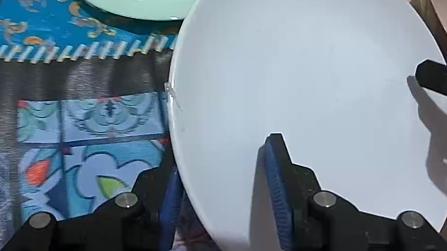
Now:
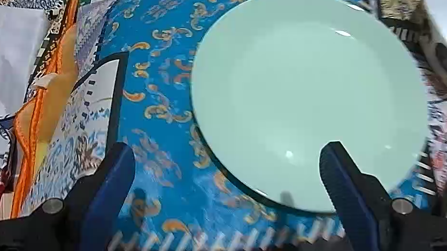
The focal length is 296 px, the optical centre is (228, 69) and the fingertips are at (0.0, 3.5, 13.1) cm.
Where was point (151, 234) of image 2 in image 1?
[15, 46]
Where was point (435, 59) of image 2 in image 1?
out of view
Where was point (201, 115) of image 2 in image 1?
out of view
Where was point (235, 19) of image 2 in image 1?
out of view
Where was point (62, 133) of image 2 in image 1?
out of view
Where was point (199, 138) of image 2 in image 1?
out of view
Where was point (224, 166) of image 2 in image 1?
out of view
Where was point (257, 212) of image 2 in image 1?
[99, 29]
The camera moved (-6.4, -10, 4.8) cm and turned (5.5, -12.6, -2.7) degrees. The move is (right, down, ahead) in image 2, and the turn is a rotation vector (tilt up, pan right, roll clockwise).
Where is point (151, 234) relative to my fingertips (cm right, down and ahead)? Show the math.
Match in image 1: (15, 46)
Lens distortion: too large to triangulate
Estimated depth ≈ 14.8 cm
Right of the camera ≈ -4.5 cm
Down from the camera ≈ 9.6 cm
From the fingertips = (right, down, depth) - fingertips = (-4.5, 9.6, 14.8) - (0.0, 3.5, 13.1) = (-4.5, 6.1, 1.7) cm
Is that point where the fingertips would close? no
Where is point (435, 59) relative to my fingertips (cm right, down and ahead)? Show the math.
Match in image 1: out of view, so can't triangulate
Estimated depth ≈ 22.3 cm
Right of the camera ≈ 18.9 cm
Down from the camera ≈ -1.0 cm
From the fingertips = (right, down, depth) - fingertips = (18.9, -1.0, 22.3) - (0.0, 3.5, 13.1) = (18.9, -4.5, 9.2) cm
Is that point where the fingertips would close? no
